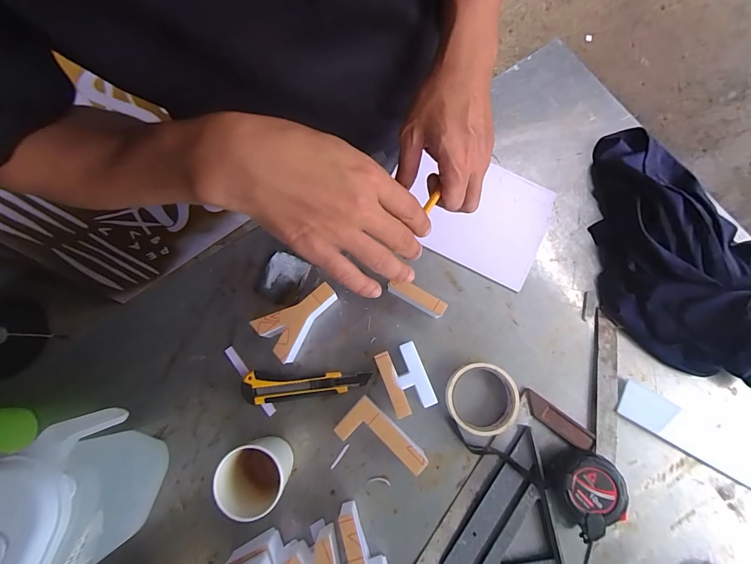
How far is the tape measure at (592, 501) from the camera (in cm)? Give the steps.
Edges: (562, 451), (601, 537)
Actual size across the line of sight ~ 11.7 cm
Apparent size = sqrt((601 - 562)**2 + (537 - 451)**2) = 94 px
Focal length ~ 360 px
Depth = focal length * actual size / apparent size = 360 * 11.7 / 94 = 44.8 cm
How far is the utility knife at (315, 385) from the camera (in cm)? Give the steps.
Edges: (241, 381), (368, 382)
Actual size across the line of sight ~ 16.8 cm
Apparent size = sqrt((368 - 241)**2 + (382 - 381)**2) = 127 px
Depth = focal length * actual size / apparent size = 360 * 16.8 / 127 = 47.6 cm
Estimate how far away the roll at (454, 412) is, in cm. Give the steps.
Edges: (445, 399), (520, 399)
Actual size across the line of sight ~ 9.8 cm
Apparent size = 520 - 445 = 75 px
Depth = focal length * actual size / apparent size = 360 * 9.8 / 75 = 47.0 cm
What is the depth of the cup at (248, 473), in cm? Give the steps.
Edges: (253, 440), (253, 521)
Actual size across the line of sight ~ 9.6 cm
Apparent size = 521 - 440 = 81 px
Depth = focal length * actual size / apparent size = 360 * 9.6 / 81 = 42.7 cm
